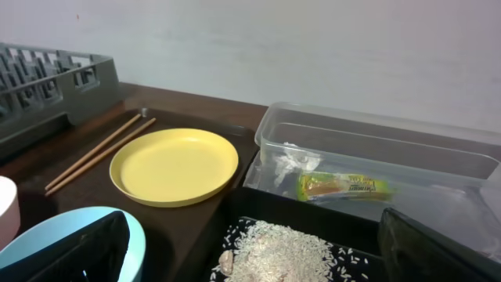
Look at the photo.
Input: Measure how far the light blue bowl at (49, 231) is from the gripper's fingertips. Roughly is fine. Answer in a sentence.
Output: The light blue bowl lies roughly 24 centimetres from the fingertips.
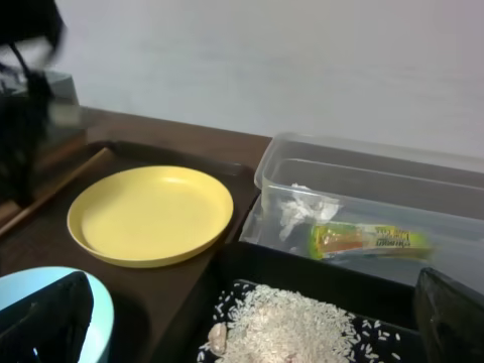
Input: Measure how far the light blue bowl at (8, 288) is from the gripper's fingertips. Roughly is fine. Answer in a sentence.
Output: The light blue bowl lies roughly 24 centimetres from the fingertips.
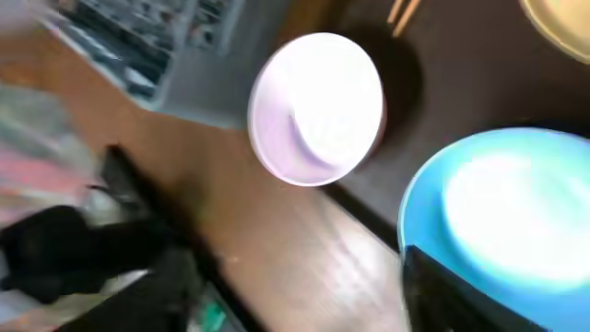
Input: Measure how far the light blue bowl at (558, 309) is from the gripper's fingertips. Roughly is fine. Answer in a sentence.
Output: The light blue bowl lies roughly 18 centimetres from the fingertips.
